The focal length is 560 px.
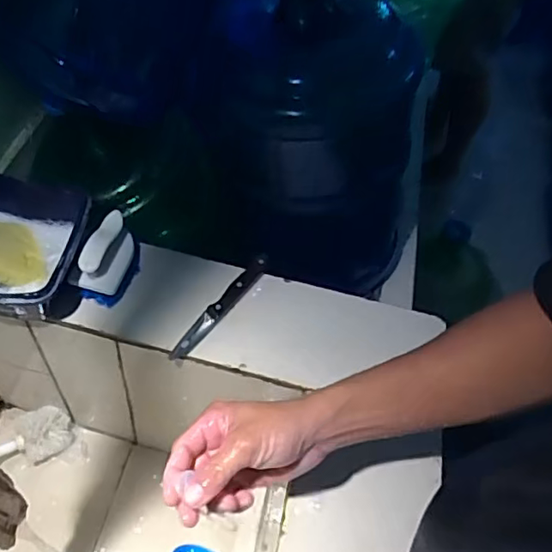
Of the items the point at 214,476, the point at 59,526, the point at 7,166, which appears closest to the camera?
the point at 214,476

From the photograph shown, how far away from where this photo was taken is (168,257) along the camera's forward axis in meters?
0.680

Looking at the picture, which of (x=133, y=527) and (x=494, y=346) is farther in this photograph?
(x=133, y=527)

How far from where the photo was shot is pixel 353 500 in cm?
55.0

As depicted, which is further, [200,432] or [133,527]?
[133,527]

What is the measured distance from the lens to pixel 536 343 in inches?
17.78

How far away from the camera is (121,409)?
91.1 cm

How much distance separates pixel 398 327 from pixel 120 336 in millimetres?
318

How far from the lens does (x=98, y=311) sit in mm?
628

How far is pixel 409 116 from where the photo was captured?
0.653 meters

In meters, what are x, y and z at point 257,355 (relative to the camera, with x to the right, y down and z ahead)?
(-0.023, 0.088, 0.621)

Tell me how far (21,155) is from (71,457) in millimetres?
485

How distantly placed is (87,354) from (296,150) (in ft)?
1.586

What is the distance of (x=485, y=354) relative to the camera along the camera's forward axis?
1.488 ft

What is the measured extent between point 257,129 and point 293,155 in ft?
0.165

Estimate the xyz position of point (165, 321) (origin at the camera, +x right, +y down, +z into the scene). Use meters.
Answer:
(-0.130, 0.052, 0.633)

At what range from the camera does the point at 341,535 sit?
0.531m

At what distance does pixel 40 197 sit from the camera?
633 millimetres

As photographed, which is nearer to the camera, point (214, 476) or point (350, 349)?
point (214, 476)

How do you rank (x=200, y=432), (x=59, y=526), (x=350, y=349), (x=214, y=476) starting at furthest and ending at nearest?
1. (x=59, y=526)
2. (x=350, y=349)
3. (x=200, y=432)
4. (x=214, y=476)

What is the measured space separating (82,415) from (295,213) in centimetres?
50.2

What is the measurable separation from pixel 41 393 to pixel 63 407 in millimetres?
59

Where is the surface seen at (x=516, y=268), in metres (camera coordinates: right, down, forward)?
(0.737, -0.028, 1.858)
